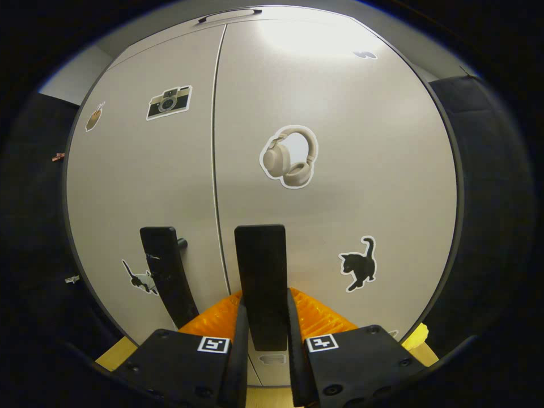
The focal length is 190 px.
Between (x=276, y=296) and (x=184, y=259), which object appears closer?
(x=276, y=296)

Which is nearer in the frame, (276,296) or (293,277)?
(276,296)

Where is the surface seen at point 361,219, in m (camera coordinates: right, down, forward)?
(0.076, 0.014, 0.142)

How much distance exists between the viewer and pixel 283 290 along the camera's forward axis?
0.358 feet

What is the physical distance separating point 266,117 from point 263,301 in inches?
6.23

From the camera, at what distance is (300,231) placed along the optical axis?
0.14m

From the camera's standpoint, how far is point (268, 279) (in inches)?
4.25

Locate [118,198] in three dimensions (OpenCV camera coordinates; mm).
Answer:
(-161, -8, 141)

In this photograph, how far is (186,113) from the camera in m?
0.13

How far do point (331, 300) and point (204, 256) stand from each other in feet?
0.43

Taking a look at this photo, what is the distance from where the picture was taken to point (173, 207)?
0.456 feet

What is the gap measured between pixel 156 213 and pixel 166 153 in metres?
0.06

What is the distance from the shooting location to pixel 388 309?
0.15 metres

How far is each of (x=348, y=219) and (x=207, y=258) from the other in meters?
0.13

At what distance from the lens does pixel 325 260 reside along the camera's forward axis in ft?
0.47

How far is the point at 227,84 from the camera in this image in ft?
0.42

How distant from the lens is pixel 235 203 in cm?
13.8

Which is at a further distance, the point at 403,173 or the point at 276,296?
the point at 403,173

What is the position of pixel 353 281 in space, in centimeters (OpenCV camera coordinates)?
(7.9, 8.4, 14.7)

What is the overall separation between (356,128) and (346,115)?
0.59 inches

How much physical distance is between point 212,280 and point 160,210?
86 millimetres
